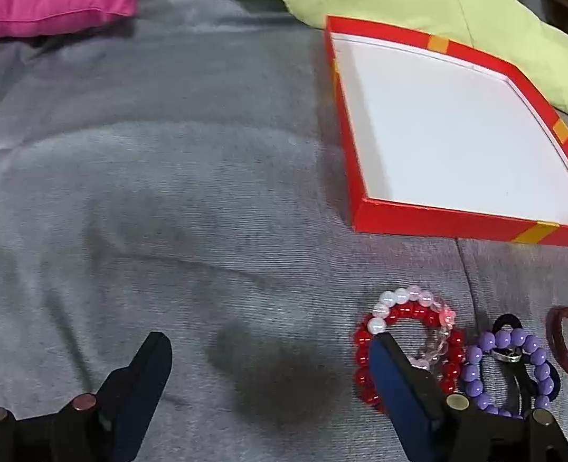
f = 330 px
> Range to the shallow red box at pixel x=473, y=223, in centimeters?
17.2
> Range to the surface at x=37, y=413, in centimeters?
11.1
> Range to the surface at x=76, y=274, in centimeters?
15.5
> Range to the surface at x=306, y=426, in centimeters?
12.5
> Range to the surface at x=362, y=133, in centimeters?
23.0
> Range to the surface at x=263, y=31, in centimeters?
33.4
